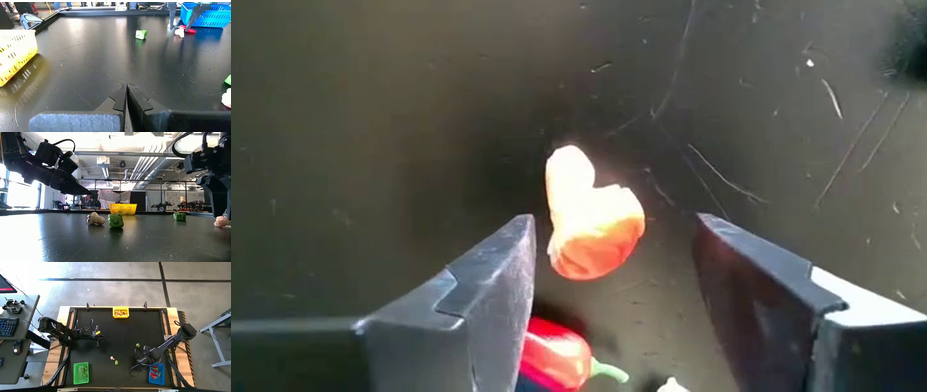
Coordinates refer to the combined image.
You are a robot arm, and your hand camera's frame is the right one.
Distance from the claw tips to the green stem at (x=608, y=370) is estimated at 55 millimeters.
